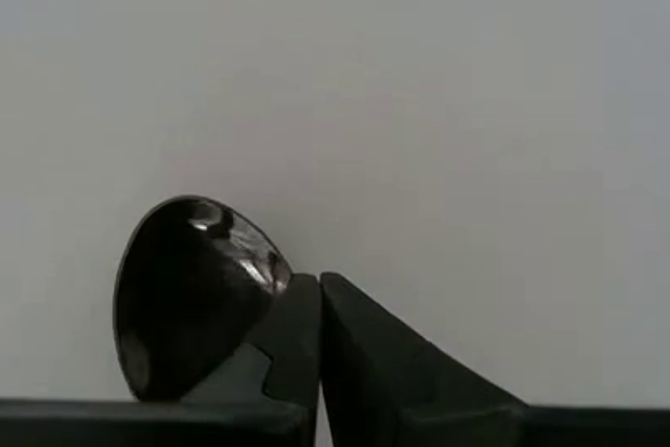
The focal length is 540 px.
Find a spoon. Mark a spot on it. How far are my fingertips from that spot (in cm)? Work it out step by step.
Where the fingertips would meet: at (313, 303), depth ≈ 11.0 cm
Spoon: at (202, 280), depth ≈ 13.2 cm
Forward = object depth - fingertip depth = 13.2 - 11.0 = 2.2 cm
Right of the fingertips ≈ -2.5 cm
Down from the fingertips ≈ -0.2 cm
Total distance = √(forward² + right² + down²) = √(2.2² + (-2.5)² + (-0.2)²) = 3.3 cm
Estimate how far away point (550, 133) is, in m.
0.128
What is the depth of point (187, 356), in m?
0.129
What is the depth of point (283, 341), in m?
0.075
